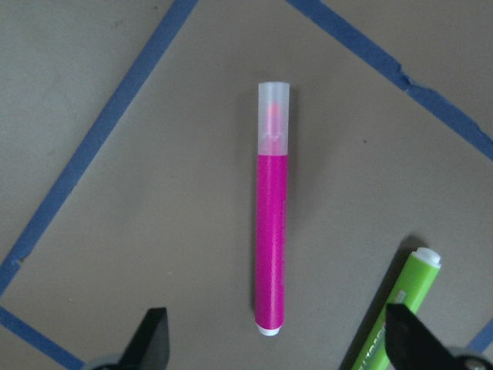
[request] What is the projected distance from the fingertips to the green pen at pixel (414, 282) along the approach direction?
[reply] 2.5 centimeters
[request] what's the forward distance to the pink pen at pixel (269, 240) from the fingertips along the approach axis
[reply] 2.8 centimeters
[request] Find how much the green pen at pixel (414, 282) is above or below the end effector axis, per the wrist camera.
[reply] 0.5 centimeters up
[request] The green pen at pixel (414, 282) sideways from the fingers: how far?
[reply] 7.4 centimeters to the right
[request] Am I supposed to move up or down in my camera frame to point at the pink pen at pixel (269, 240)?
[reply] up
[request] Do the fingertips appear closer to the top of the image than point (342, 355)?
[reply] yes
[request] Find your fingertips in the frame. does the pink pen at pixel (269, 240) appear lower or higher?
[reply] higher
